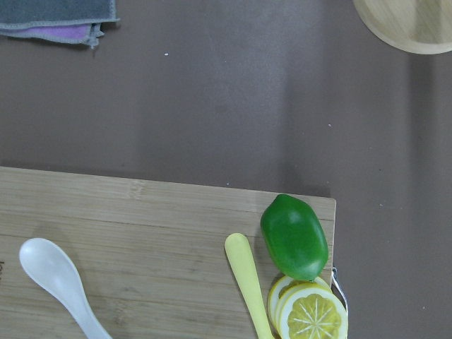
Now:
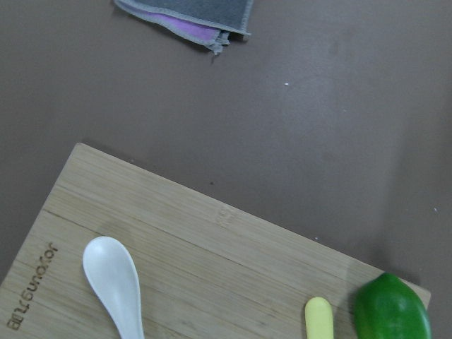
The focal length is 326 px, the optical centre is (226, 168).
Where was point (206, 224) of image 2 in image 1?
[123, 201]
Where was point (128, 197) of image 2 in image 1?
[50, 199]
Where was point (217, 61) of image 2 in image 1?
[98, 53]
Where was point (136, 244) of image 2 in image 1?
[68, 237]
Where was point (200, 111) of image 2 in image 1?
[95, 105]
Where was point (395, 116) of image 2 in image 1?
[273, 51]
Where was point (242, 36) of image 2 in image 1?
[114, 23]
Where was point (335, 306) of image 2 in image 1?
[252, 237]
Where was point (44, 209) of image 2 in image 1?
out of view
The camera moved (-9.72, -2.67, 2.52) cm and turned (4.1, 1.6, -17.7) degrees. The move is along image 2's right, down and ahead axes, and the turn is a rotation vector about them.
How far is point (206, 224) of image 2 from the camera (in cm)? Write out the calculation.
In image 1: (123, 201)
Lens distortion: small
With the camera's turn undone = (123, 201) rotated by (-4.1, -1.6, 17.7) degrees = (103, 190)
Shift in x = 103 − 206 = -103 px
Pixels from centre = 103 − 226 = -123 px
Depth = (focal length × move right − pixels from centre × move ahead) / shift = (326 × (-9.72) − (-123) × 2.52) / (-103) = (-3168.72 − (-309.96)) / (-103) = -2858.76 / (-103) = 27.8 cm
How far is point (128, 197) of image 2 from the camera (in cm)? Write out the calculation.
In image 1: (50, 199)
Lens distortion: small
With the camera's turn undone = (50, 199) rotated by (-4.1, -1.6, 17.7) degrees = (33, 165)
Shift in x = 33 − 128 = -95 px
Pixels from centre = 33 − 226 = -193 px
Depth = (focal length × move right − pixels from centre × move ahead) / shift = (326 × (-9.72) − (-193) × 2.52) / (-95) = (-3168.72 − (-486.36)) / (-95) = -2682.36 / (-95) = 28.2 cm
